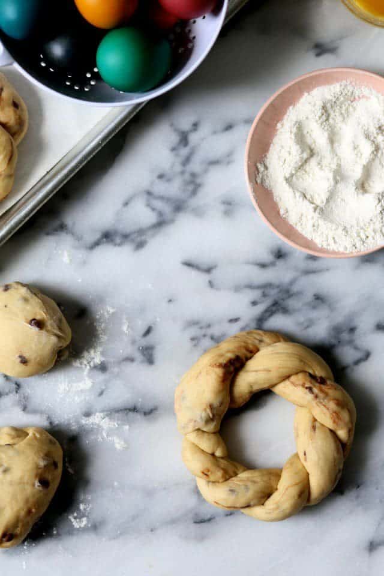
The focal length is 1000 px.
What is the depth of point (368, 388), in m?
0.767
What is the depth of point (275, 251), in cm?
76.8
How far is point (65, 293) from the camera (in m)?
0.774
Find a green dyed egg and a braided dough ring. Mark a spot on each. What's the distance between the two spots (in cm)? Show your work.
Green dyed egg: pixel (132, 60), depth ≈ 66.7 cm
Braided dough ring: pixel (234, 391), depth ≈ 74.1 cm
Difference across the image ≈ 24.0 cm
Depth difference = 74.1 − 66.7 = 7.4 cm
Distance = √(difference across the image² + depth difference²) = √(24.0² + 7.4²) = 25.1 cm
